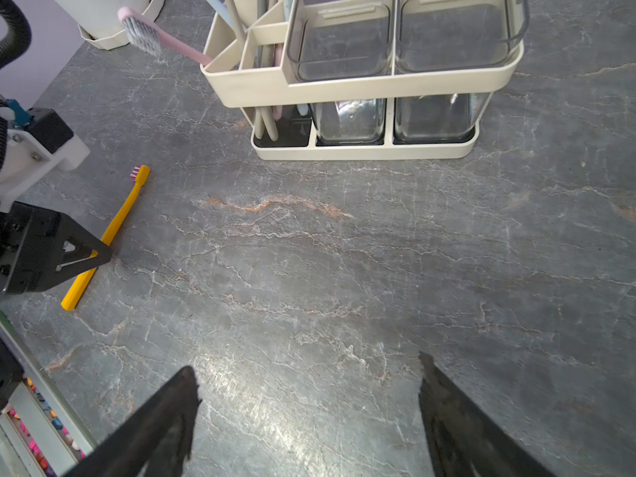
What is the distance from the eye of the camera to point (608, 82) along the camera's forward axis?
0.847ft

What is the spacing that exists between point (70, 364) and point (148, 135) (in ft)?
0.903

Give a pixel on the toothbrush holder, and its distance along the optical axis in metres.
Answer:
(360, 88), 0.199 metres

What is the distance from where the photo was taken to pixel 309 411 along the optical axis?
226 millimetres

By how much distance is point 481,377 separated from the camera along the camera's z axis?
212 millimetres

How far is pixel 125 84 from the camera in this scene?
40.2 centimetres

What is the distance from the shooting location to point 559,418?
0.648 feet

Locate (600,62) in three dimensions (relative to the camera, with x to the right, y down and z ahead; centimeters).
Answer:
(27.1, -15.8, 26.5)

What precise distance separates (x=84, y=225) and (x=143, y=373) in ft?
0.671

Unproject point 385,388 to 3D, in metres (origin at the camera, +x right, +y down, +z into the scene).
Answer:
(0.054, 0.112, 0.221)

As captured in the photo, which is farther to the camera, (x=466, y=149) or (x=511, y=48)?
(x=466, y=149)

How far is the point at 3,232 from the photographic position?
20.0 cm

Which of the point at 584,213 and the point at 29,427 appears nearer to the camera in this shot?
the point at 584,213

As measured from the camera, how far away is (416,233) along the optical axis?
251 millimetres

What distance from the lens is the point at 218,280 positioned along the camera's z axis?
0.904ft

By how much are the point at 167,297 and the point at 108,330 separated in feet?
0.247

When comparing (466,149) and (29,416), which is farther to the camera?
(29,416)

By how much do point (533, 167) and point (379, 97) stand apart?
0.160m
